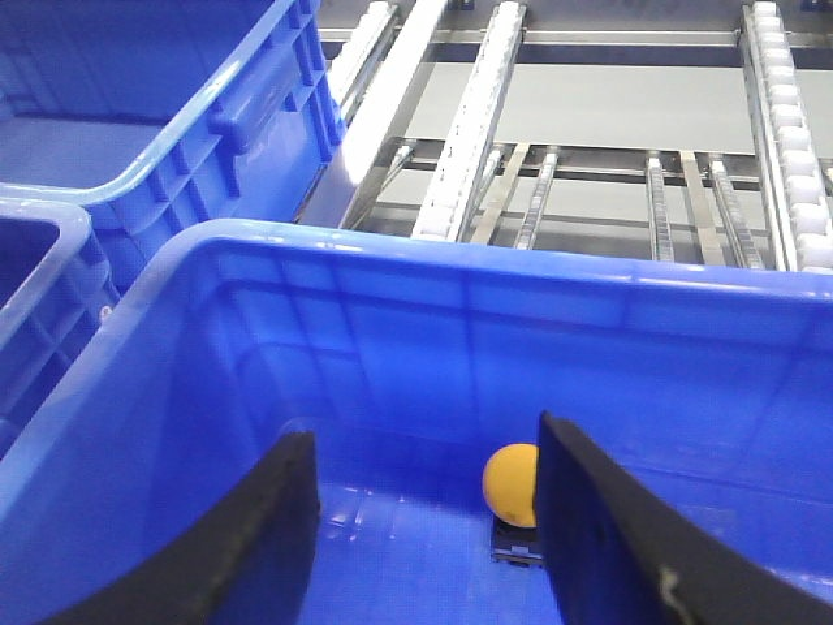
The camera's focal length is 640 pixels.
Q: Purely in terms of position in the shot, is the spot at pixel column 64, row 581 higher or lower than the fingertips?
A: lower
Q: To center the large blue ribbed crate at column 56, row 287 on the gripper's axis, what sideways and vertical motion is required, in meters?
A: 0.167 to the left; 0.028 down
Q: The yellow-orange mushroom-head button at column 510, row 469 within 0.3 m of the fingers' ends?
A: yes
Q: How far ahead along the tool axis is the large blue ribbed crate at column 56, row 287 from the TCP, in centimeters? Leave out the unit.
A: 18.4
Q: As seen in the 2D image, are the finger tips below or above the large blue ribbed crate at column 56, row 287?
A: below
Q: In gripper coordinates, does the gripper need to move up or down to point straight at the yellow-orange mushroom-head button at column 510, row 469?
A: down
